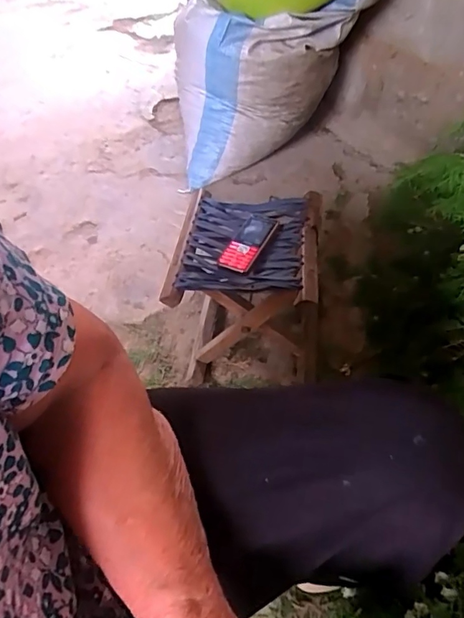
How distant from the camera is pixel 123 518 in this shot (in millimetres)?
268

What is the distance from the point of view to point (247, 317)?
782 mm

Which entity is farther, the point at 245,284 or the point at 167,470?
the point at 245,284

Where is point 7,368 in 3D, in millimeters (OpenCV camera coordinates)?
(-105, 27, 223)

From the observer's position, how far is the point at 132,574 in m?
0.26

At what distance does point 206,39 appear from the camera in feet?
3.25

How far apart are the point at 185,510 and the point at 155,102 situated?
4.802 ft

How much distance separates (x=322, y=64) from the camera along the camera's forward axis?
1065 millimetres

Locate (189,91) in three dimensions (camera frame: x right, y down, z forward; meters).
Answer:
(-0.107, -0.541, 1.146)

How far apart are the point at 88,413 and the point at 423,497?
0.666 ft

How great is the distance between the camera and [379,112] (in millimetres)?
1195

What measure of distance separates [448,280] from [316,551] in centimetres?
61.1

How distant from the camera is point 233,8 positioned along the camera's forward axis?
1029mm

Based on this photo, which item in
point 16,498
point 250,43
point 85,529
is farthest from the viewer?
point 250,43

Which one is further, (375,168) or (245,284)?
(375,168)

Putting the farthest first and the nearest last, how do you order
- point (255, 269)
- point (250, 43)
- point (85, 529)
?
point (250, 43), point (255, 269), point (85, 529)

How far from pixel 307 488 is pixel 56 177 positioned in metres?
1.27

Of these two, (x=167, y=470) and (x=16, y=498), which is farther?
(x=167, y=470)

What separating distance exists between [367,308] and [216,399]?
2.102 ft

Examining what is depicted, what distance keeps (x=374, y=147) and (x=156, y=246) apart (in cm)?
66.2

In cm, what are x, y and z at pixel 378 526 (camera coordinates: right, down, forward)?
(8.8, 13.0, 28.4)

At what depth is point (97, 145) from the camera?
138.8 cm

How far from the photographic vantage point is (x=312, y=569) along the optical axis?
0.985ft
